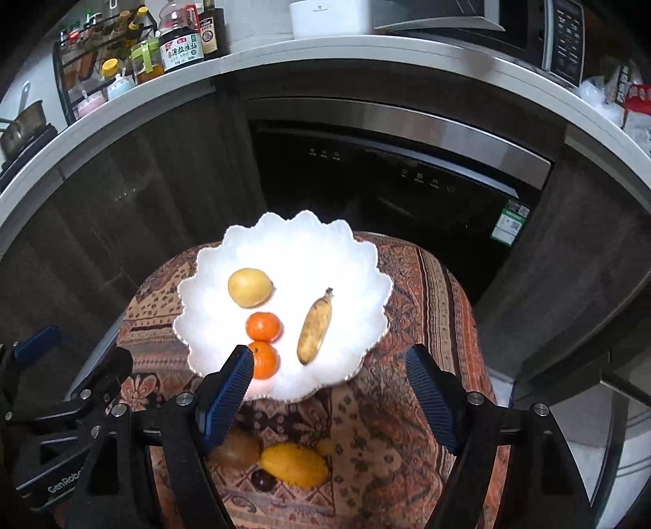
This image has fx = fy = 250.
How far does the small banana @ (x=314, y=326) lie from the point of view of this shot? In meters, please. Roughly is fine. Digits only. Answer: 0.31
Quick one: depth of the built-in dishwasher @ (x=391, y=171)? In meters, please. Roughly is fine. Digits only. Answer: 0.40
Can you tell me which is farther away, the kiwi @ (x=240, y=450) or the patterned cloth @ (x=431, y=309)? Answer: patterned cloth
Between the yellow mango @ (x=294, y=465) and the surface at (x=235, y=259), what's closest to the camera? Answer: yellow mango @ (x=294, y=465)
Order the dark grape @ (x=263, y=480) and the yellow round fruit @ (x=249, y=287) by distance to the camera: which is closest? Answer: dark grape
